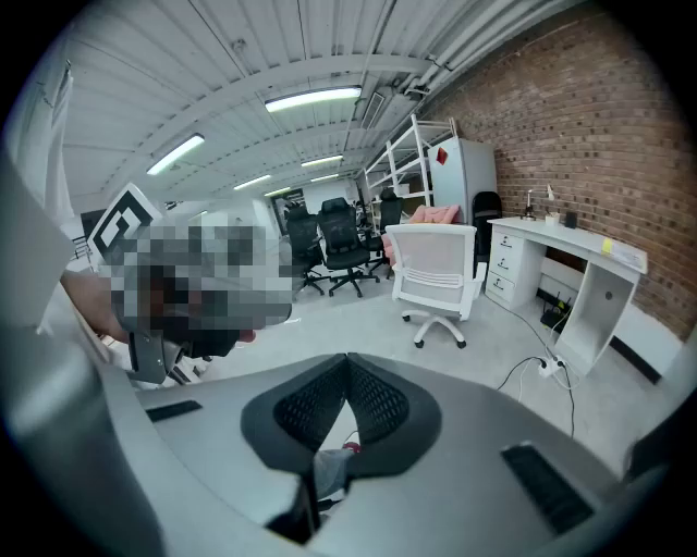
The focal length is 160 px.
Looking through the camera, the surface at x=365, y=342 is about 4 feet away.
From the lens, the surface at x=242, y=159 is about 10 feet away.
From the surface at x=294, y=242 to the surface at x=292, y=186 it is 12 feet.
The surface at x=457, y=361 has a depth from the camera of 3 feet.
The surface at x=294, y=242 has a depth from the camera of 7 feet.
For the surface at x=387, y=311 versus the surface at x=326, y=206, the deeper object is the surface at x=326, y=206.
